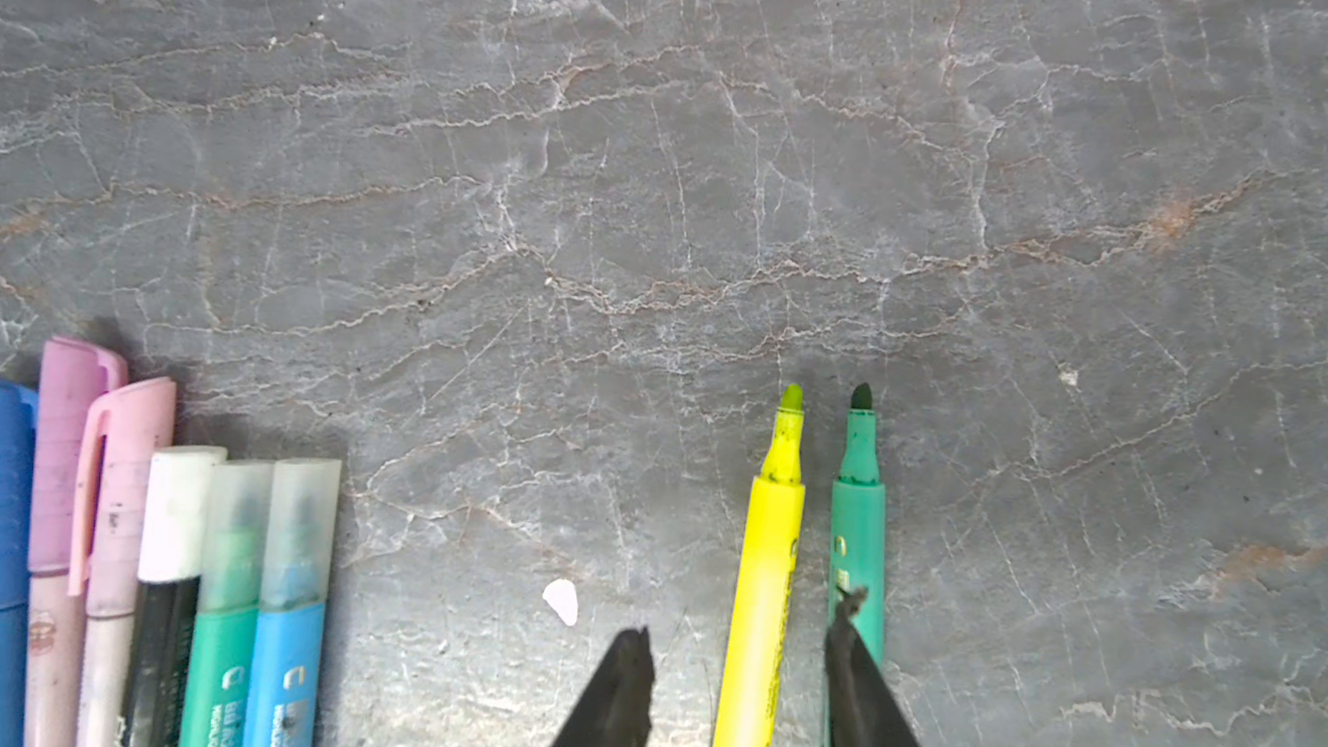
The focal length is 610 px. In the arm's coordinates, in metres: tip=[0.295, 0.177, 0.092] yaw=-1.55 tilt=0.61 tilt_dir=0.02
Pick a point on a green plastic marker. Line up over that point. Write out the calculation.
Green plastic marker: at (856, 495)
Where the gripper would land: (725, 548)
Offset right in the image ≈ 0.035 m
Offset up in the image ≈ 0.015 m
Image right, in the arm's axes = (cos(yaw), sin(yaw)) = (cos(-1.55), sin(-1.55)) = (0.021, -1.000)
Image up, in the arm's axes = (-sin(yaw), cos(yaw)) = (1.000, 0.021)
Move = offset right × image right + offset up × image up = 0.035 × (0.021, -1.000) + 0.015 × (1.000, 0.021) = (0.016, -0.035) m
New position = tip + move = (0.295, 0.177) + (0.016, -0.035) = (0.311, 0.142) m
Distance to move = √(0.016² + (-0.035)²) = 0.038 m
Lined up to begin with (within 0.02 m)? 0.038 ≥ 0.02, so no
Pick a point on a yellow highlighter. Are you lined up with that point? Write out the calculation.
Yellow highlighter: at (779, 495)
Where the gripper would land: (725, 548)
Offset right in the image ≈ 0.014 m
Offset up in the image ≈ 0.016 m
Image right, in the arm's axes = (cos(yaw), sin(yaw)) = (cos(-1.55), sin(-1.55)) = (0.021, -1.000)
Image up, in the arm's axes = (-sin(yaw), cos(yaw)) = (1.000, 0.021)
Move = offset right × image right + offset up × image up = 0.014 × (0.021, -1.000) + 0.016 × (1.000, 0.021) = (0.016, -0.014) m
New position = tip + move = (0.295, 0.177) + (0.016, -0.014) = (0.311, 0.163) m
Distance to move = √(0.016² + (-0.014)²) = 0.021 m
Lined up (within 0.02 m)? 0.021 ≥ 0.02, so no
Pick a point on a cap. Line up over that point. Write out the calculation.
Cap: at (82, 369)
Where the gripper would land: (725, 548)
Offset right in the image ≈ -0.175 m
Offset up in the image ≈ 0.048 m
Image right, in the arm's axes = (cos(yaw), sin(yaw)) = (cos(-1.55), sin(-1.55)) = (0.021, -1.000)
Image up, in the arm's axes = (-sin(yaw), cos(yaw)) = (1.000, 0.021)
Move = offset right × image right + offset up × image up = -0.175 × (0.021, -1.000) + 0.048 × (1.000, 0.021) = (0.044, 0.176) m
New position = tip + move = (0.295, 0.177) + (0.044, 0.176) = (0.339, 0.353) m
Distance to move = √(0.044² + 0.176²) = 0.181 m
Lined up to begin with (within 0.02 m)? 0.181 ≥ 0.02, so no
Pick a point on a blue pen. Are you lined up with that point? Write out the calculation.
Blue pen: at (303, 484)
Where the gripper would land: (725, 548)
Offset right in the image ≈ -0.115 m
Offset up in the image ≈ 0.018 m
Image right, in the arm's axes = (cos(yaw), sin(yaw)) = (cos(-1.55), sin(-1.55)) = (0.021, -1.000)
Image up, in the arm's axes = (-sin(yaw), cos(yaw)) = (1.000, 0.021)
Move = offset right × image right + offset up × image up = -0.115 × (0.021, -1.000) + 0.018 × (1.000, 0.021) = (0.016, 0.115) m
New position = tip + move = (0.295, 0.177) + (0.016, 0.115) = (0.311, 0.292) m
Distance to move = √(0.016² + 0.115²) = 0.116 m
Lined up (within 0.02 m)? 0.116 ≥ 0.02, so no
